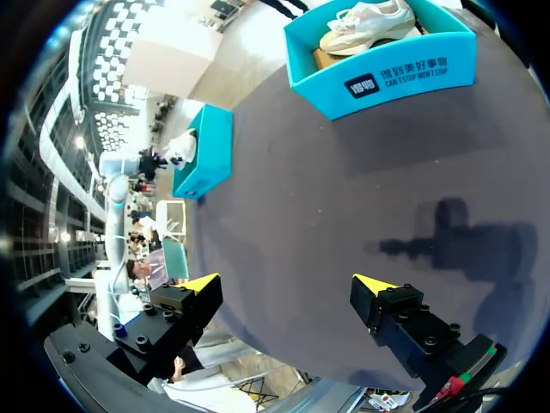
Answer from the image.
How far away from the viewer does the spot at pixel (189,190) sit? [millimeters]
Around 712 millimeters.

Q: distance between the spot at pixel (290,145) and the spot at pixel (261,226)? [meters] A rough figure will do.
Roughly 0.23 meters.

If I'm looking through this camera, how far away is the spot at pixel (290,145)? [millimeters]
447 millimeters from the camera.

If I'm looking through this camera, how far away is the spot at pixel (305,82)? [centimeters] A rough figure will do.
Approximately 25 centimeters.

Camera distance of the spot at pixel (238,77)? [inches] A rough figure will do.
The camera is 94 inches from the spot at pixel (238,77).

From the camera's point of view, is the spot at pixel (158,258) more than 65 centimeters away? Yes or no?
Yes.

